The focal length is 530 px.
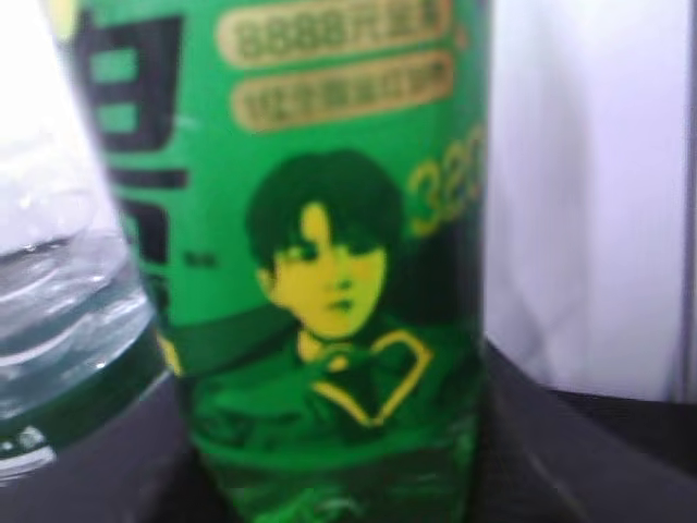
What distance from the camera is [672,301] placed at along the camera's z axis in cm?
16.1

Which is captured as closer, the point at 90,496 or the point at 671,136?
the point at 90,496

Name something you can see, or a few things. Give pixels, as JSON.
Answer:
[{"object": "green label", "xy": [326, 251]}]

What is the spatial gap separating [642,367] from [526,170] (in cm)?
7.5

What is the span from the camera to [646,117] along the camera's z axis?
142 millimetres

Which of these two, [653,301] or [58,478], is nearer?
[58,478]

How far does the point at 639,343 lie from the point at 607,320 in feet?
0.039

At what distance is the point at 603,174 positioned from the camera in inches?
6.02

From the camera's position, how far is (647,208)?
15.3 centimetres

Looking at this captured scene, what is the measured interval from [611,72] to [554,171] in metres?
0.030

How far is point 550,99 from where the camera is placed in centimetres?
15.0

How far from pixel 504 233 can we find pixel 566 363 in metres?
0.052

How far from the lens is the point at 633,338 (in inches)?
6.76

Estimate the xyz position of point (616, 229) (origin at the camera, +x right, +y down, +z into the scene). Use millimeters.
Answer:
(78, -4, 159)

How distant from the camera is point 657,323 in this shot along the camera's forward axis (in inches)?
6.55

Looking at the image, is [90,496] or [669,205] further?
[669,205]

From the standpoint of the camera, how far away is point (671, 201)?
14.9 centimetres

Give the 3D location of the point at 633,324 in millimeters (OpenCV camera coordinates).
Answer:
(89, 26, 170)
